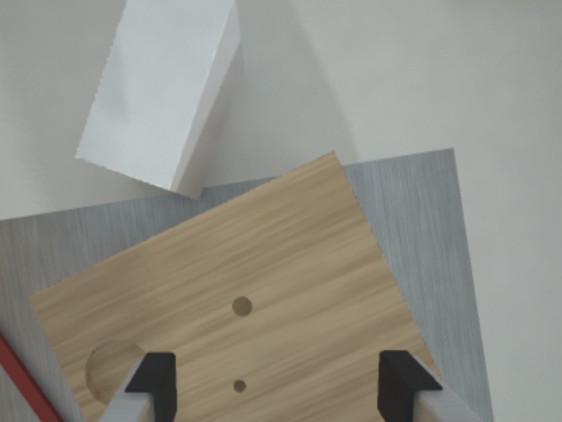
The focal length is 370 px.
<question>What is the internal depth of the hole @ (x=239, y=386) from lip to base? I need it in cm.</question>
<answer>approximately 0.4 centimetres</answer>
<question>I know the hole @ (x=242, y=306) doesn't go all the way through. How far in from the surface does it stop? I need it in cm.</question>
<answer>approximately 0.4 centimetres</answer>
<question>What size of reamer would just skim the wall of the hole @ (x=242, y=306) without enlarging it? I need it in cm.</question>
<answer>approximately 1.0 centimetres</answer>
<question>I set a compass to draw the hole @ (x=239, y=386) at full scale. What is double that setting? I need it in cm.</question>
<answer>approximately 0.6 centimetres</answer>
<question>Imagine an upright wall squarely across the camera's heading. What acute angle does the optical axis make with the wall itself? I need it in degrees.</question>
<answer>approximately 3 deg</answer>
